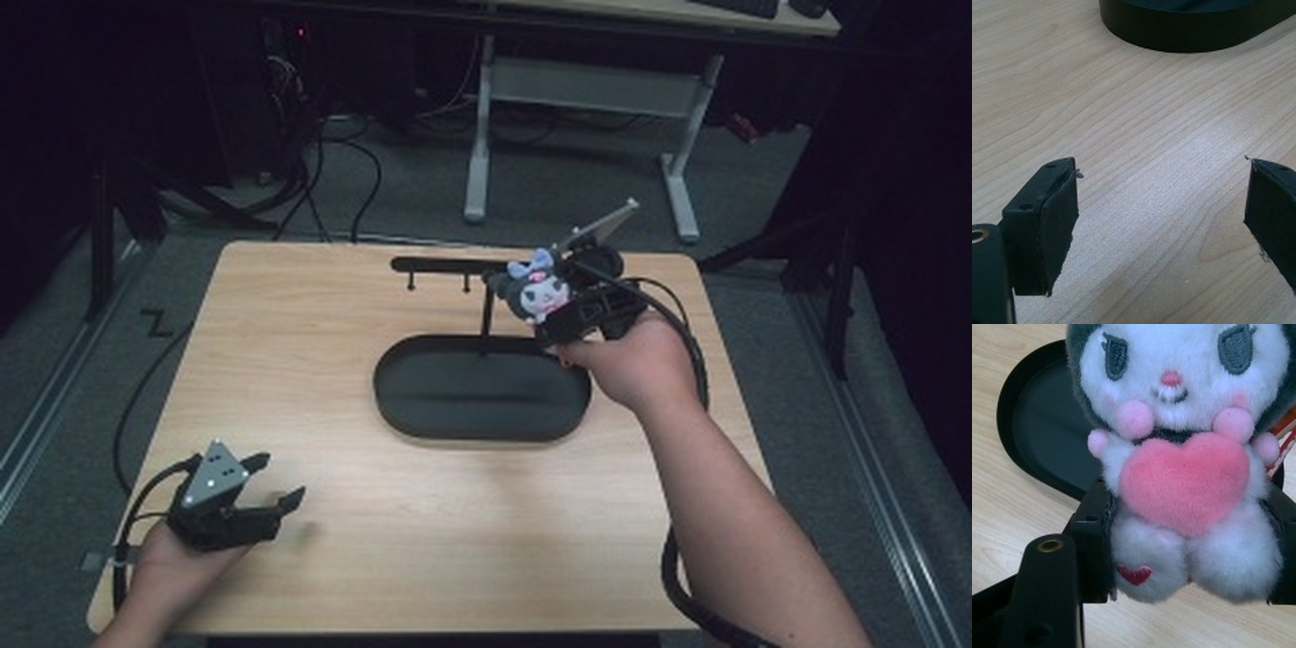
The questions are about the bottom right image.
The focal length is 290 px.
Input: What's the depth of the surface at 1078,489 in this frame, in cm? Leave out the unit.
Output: 31.6
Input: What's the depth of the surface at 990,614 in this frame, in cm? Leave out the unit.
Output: 6.7
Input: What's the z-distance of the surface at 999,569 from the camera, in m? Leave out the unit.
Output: 0.316
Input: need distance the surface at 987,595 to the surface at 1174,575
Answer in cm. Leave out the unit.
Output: 4.4
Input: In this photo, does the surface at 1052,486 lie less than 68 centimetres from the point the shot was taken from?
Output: Yes
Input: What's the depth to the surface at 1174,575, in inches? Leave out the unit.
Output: 3.0
